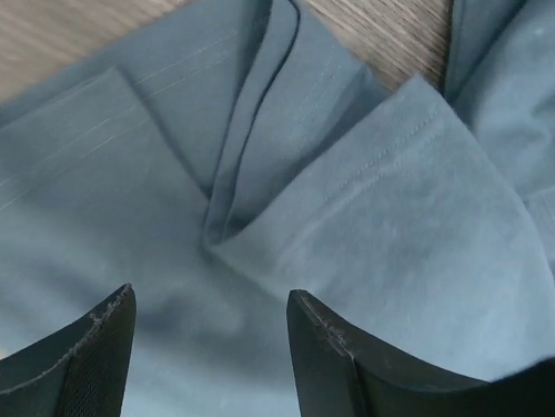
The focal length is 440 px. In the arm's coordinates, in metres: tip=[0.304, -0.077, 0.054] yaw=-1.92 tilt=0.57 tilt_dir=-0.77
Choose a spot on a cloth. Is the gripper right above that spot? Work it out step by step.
Cloth: pixel (221, 164)
Going straight down, the gripper lands at: (189, 252)
Offset right in the picture ≈ 0.013 m
Offset up in the picture ≈ 0.038 m
Picture right, in the arm's axes = (cos(yaw), sin(yaw)) = (cos(-1.92), sin(-1.92)) = (-0.342, -0.940)
Picture up, in the arm's axes = (-sin(yaw), cos(yaw)) = (0.940, -0.342)
Move = offset right · picture right + offset up · picture up = 0.013 · (-0.342, -0.940) + 0.038 · (0.940, -0.342) = (0.031, -0.025) m
New position = tip + move = (0.304, -0.077) + (0.031, -0.025) = (0.335, -0.102) m
Length of the move = √(0.031² + (-0.025)²) = 0.040 m
Lined up (within 0.02 m)? 0.040 ≥ 0.02, so no
